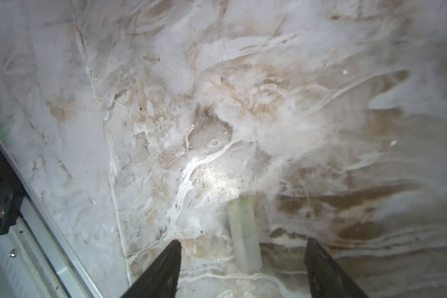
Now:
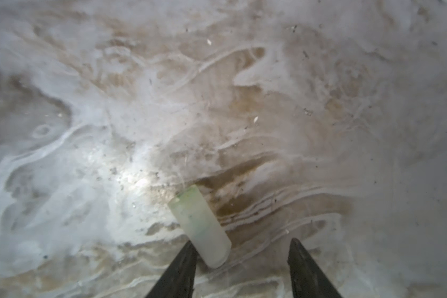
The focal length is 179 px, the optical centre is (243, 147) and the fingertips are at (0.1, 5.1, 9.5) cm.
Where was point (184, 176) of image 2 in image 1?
[309, 191]
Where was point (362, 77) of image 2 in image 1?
out of view
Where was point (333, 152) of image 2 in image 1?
out of view
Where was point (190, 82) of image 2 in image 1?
[323, 107]
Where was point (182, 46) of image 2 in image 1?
[319, 78]
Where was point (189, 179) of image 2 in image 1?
[314, 194]
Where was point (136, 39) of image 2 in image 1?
[282, 77]
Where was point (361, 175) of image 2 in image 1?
out of view
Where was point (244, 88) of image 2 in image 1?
[381, 111]
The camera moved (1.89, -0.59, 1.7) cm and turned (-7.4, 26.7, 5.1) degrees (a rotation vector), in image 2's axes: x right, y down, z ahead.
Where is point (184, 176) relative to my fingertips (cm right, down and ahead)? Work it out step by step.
In image 1: (309, 191)
Lens distortion: small
Corrected for the turn = (309, 191) rotated by (7.4, -26.7, -5.1) degrees = (225, 163)
Parallax in x = 225 - 184 = 41 px
Pixels from centre = 225 - 243 = -18 px
Depth = (focal length × move right - pixels from centre × move ahead) / parallax = (179 × 1.89 - (-18) × 1.7) / 41 = (338.31 - (-30.6)) / 41 = 368.91 / 41 = 9.0 cm
Right of the camera = (x - centre x) × depth / focal length = (184 - 243) × 9.0 / 179 = -3.0 cm
Down from the camera = (y - centre y) × depth / focal length = (176 - 147) × 9.0 / 179 = 1.5 cm
Offset = (right, down, depth) - fingertips = (-3.0, 1.5, 9.0) - (0.1, 5.1, 9.5) = (-3.1, -3.6, -0.5) cm
Would the fingertips close on that exact spot? no
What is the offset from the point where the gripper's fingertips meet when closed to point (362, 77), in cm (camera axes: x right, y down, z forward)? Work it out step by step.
In image 1: out of view, so can't triangulate
Depth ≈ 9.4 cm
Right of the camera ≈ 6.3 cm
Down from the camera ≈ -3.4 cm
Offset = (right, down, depth) - fingertips = (6.3, -3.4, 9.4) - (0.1, 5.1, 9.5) = (6.2, -8.5, -0.1) cm
Would the fingertips close on that exact spot? no
